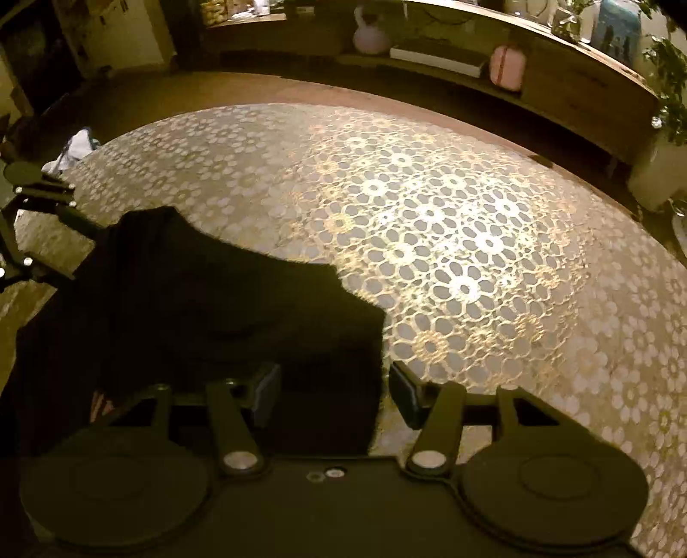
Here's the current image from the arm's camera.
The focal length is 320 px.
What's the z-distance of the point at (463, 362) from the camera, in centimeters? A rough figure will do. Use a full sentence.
The distance between the lens and the point at (463, 362) is 18 centimeters.
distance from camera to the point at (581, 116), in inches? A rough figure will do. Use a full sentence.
The distance from the camera to the point at (581, 116) is 30 inches.
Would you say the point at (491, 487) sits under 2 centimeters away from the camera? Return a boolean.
False
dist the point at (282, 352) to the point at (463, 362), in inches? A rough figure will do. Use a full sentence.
The real-world distance between the point at (282, 352) and the point at (463, 362) is approximately 4 inches.
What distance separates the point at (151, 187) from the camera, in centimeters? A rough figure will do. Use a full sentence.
The camera sees the point at (151, 187) at a depth of 29 centimeters.
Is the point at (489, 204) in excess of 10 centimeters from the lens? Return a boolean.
True
